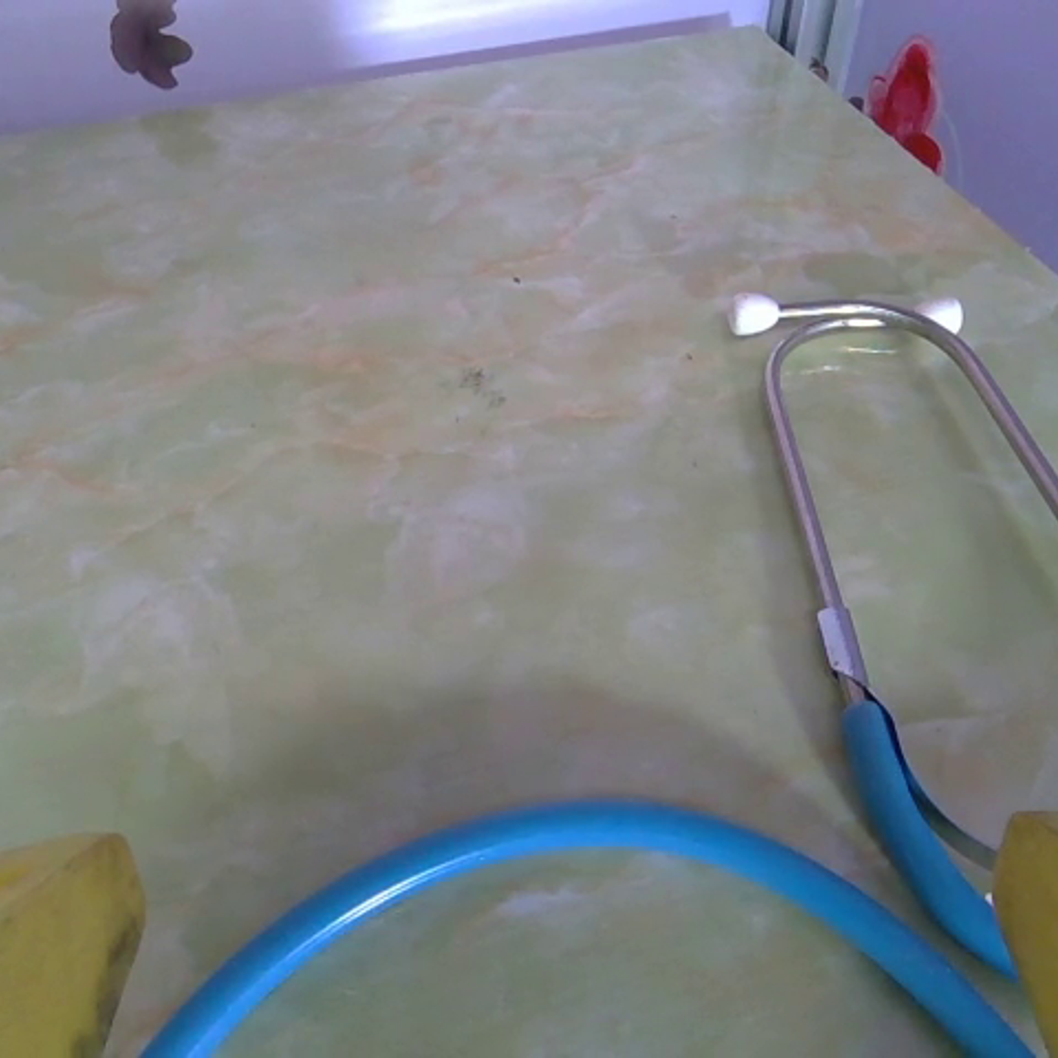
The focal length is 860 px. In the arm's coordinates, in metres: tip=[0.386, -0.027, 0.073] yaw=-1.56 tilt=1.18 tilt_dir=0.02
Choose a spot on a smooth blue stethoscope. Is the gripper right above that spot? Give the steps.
Smooth blue stethoscope: pixel (567, 832)
Spot straight below the gripper: (577, 1018)
Error right in the image: about -0.001 m
Error up in the image: about 0.028 m
Image right, in the arm's axes = (cos(yaw), sin(yaw)) = (cos(-1.56), sin(-1.56)) = (0.011, -1.000)
Image up, in the arm's axes = (-sin(yaw), cos(yaw)) = (1.000, 0.011)
Move = error right * image right + error up * image up = -0.001 * (0.011, -1.000) + 0.028 * (1.000, 0.011) = (0.028, 0.001) m
Target = tip + move = (0.386, -0.027) + (0.028, 0.001) = (0.414, -0.026) m
Distance to move = sqrt(0.028^2 + 0.001^2) = 0.028 m
Lined up (within 0.02 m)? 0.028 >= 0.02, so no
